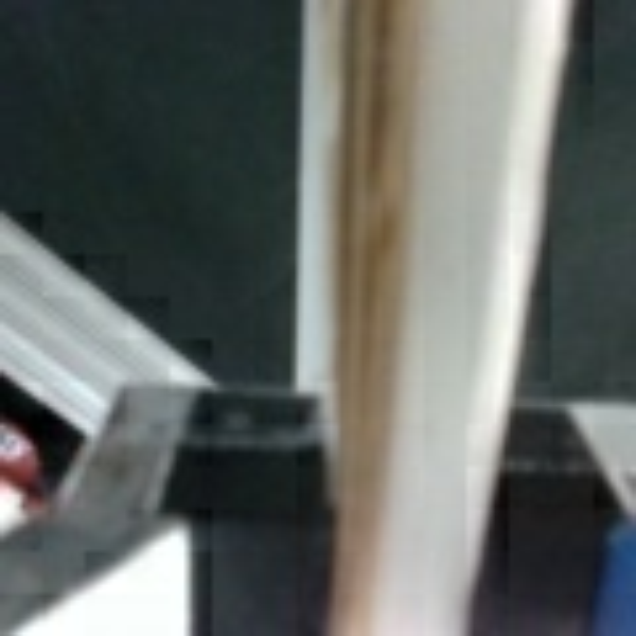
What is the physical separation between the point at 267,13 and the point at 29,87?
17.6cm

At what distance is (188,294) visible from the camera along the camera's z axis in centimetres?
58.9

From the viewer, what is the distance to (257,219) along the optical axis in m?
0.535

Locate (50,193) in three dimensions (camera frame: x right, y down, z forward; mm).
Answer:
(-207, -105, 570)

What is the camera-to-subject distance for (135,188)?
1.795ft

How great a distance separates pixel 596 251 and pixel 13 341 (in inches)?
13.03

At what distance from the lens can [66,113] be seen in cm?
52.9

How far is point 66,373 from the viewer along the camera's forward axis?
13.87 inches

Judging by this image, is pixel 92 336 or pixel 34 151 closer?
pixel 92 336

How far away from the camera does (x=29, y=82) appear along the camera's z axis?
524 mm

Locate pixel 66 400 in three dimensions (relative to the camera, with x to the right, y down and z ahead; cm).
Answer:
(-12.3, 2.5, 35.6)

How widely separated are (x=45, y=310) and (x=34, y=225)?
0.261 m

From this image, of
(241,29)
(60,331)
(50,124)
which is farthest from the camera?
(50,124)

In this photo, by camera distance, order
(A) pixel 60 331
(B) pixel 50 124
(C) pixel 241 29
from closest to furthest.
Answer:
(A) pixel 60 331, (C) pixel 241 29, (B) pixel 50 124

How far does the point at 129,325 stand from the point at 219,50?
190 millimetres

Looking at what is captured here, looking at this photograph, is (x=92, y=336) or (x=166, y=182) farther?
(x=166, y=182)

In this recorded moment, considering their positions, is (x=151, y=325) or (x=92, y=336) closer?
(x=92, y=336)

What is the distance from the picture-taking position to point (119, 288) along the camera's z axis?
60.3 centimetres

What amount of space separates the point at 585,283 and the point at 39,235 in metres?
0.388

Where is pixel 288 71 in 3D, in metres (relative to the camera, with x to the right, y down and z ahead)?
(-0.032, -0.159, 0.471)

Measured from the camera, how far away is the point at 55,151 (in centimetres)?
54.8

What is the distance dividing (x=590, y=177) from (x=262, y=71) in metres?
0.200

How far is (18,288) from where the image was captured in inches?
13.92
